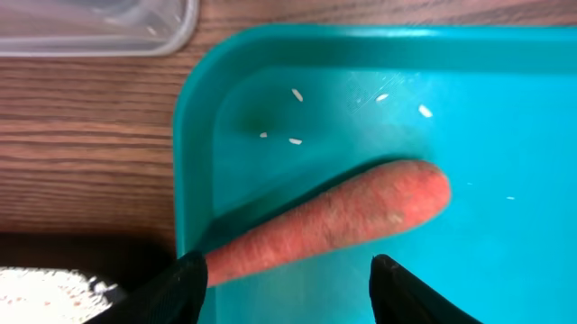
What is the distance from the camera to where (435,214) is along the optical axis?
11.7 centimetres

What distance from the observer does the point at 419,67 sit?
12.7 cm

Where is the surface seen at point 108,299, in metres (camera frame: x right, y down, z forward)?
(-0.106, 0.080, 0.170)

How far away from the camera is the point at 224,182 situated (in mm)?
148

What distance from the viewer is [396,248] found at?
0.147m

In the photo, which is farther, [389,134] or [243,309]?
[243,309]

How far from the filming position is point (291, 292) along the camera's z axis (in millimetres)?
158

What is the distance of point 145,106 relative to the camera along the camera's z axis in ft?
0.480

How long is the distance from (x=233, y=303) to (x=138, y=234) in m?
0.066

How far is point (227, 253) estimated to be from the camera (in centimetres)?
13.1

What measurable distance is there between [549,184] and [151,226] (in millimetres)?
199

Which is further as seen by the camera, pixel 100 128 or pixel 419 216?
pixel 100 128

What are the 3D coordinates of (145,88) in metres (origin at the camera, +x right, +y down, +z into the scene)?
(-0.071, -0.037, 0.144)

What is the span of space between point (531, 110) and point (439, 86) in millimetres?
41

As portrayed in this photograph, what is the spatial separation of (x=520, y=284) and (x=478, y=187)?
57 mm

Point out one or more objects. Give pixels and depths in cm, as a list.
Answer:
- carrot [343,220]: 11.8 cm
- teal tray [195,135]: 13.3 cm

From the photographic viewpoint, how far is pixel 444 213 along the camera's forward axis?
0.460 feet

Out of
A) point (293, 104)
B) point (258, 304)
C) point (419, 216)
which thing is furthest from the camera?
point (258, 304)
